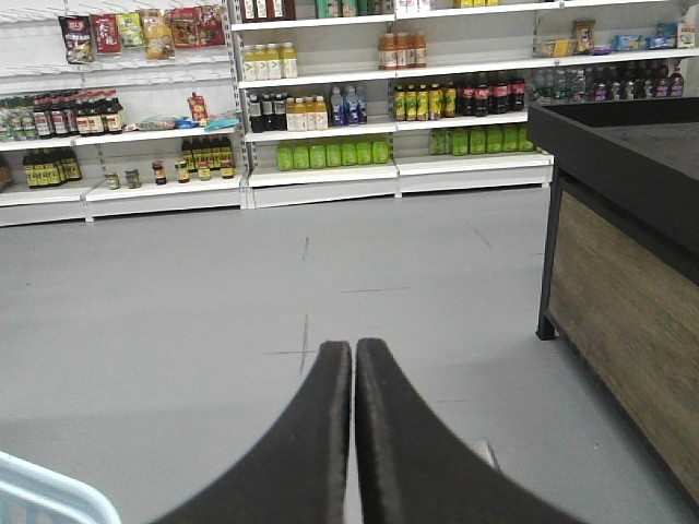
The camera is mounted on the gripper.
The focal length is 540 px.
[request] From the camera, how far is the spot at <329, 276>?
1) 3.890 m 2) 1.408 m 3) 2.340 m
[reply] 3
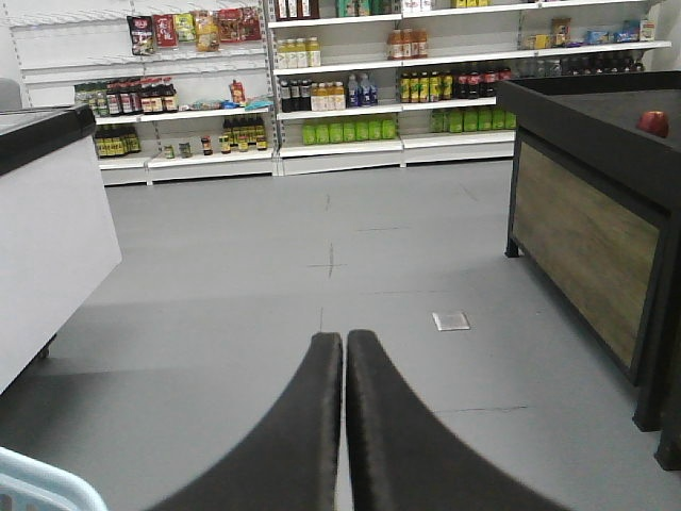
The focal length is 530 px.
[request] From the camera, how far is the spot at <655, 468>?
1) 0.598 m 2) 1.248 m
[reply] 2
